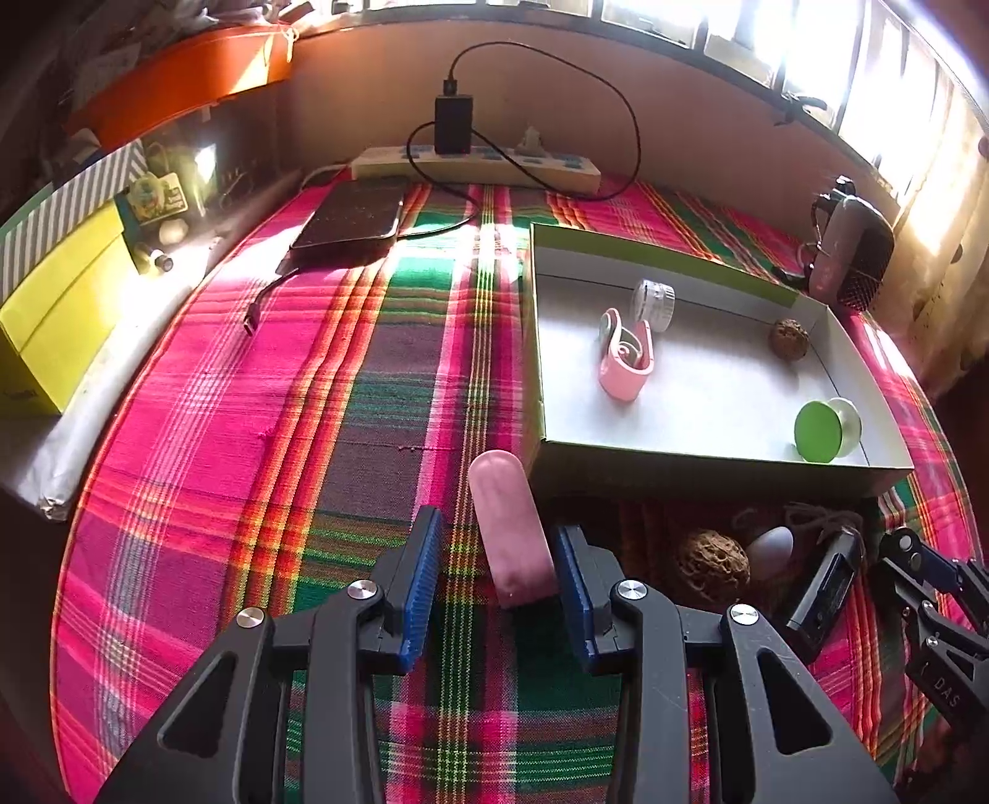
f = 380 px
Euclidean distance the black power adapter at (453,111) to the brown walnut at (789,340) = 352 millimetres.
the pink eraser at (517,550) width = 18 millimetres.
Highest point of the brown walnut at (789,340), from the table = 27 millimetres.
